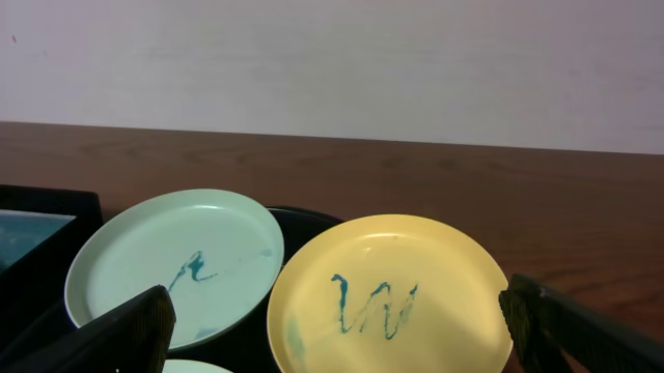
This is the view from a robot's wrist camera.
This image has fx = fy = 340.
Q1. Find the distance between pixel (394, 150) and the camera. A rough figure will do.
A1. 59 cm

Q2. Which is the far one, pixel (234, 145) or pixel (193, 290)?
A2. pixel (234, 145)

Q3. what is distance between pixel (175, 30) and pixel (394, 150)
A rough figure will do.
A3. 43 cm

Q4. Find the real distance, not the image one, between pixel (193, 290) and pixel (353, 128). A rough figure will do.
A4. 41 cm

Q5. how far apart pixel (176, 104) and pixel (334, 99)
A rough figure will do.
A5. 30 cm

